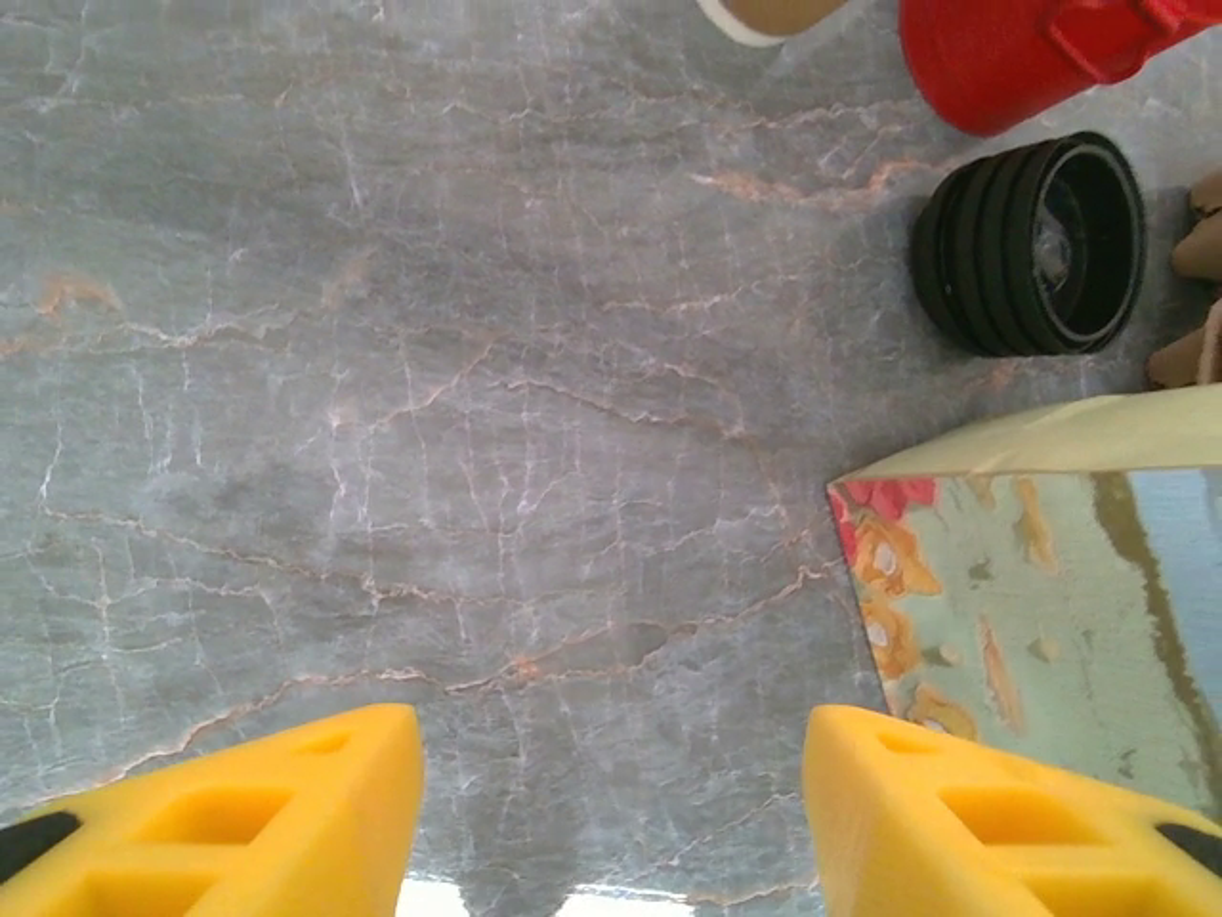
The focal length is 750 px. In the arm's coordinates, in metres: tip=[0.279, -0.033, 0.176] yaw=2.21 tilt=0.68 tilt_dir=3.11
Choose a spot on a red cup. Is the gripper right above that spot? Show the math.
Red cup: pixel (990, 62)
Going straight down, the gripper lands at: (388, 598)
Error right in the picture: about 0.246 m
Error up in the picture: about 0.219 m
Picture right, in the arm's axes = (cos(yaw), sin(yaw)) = (cos(2.21), sin(2.21)) = (-0.597, 0.803)
Picture up, in the arm's axes = (-sin(yaw), cos(yaw)) = (-0.803, -0.597)
Move = error right * picture right + error up * picture up = 0.246 * (-0.597, 0.803) + 0.219 * (-0.803, -0.597) = (-0.323, 0.067) m
Goal = tip + move = (0.279, -0.033) + (-0.323, 0.067) = (-0.044, 0.034) m
Distance to move = sqrt((-0.323)^2 + 0.067^2) = 0.330 m
Lined up (within 0.02 m)? 0.330 >= 0.02, so no
